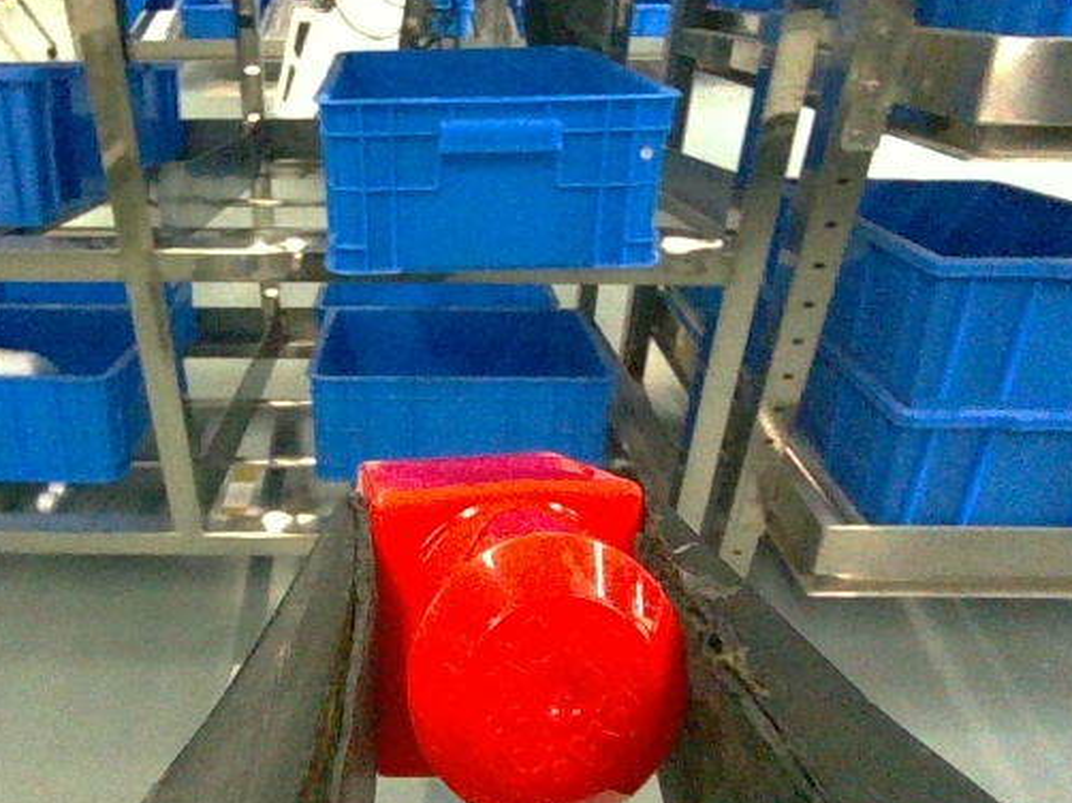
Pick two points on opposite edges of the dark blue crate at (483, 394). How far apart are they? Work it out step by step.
Real size ≈ 40.7 cm
Edges: (312, 394), (611, 394)
Size in pixels = 611 − 312 = 299 px
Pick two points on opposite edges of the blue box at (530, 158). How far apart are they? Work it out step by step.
Real size ≈ 30.6 cm
Edges: (325, 164), (660, 155)
Size in pixels = √((660 − 325)² + (164 − 155)²) = 335 px
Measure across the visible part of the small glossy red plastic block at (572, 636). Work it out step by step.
Real size ≈ 2.7 cm
Edges: (379, 650), (680, 629)
Size in pixels = √((680 − 379)² + (650 − 629)²) = 302 px
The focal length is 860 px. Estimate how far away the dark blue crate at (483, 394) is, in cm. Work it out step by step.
Depth = focal length × real size ÷ size in pixels = 860 × 40.7 ÷ 299 = 117.1 cm
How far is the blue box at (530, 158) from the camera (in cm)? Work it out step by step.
Depth = focal length × real size ÷ size in pixels = 860 × 30.6 ÷ 335 = 78.6 cm
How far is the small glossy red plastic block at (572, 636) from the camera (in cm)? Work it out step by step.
Depth = focal length × real size ÷ size in pixels = 860 × 2.7 ÷ 302 = 7.7 cm
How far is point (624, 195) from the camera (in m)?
0.792
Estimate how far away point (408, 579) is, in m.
0.085
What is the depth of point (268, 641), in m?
0.074
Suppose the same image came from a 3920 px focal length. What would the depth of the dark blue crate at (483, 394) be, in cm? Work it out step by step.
Depth = focal length × real size ÷ size in pixels = 3920 × 40.7 ÷ 299 = 533.6 cm
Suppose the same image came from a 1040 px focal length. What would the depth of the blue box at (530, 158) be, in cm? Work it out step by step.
Depth = focal length × real size ÷ size in pixels = 1040 × 30.6 ÷ 335 = 95.0 cm
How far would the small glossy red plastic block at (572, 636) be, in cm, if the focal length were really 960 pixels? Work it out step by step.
Depth = focal length × real size ÷ size in pixels = 960 × 2.7 ÷ 302 = 8.6 cm
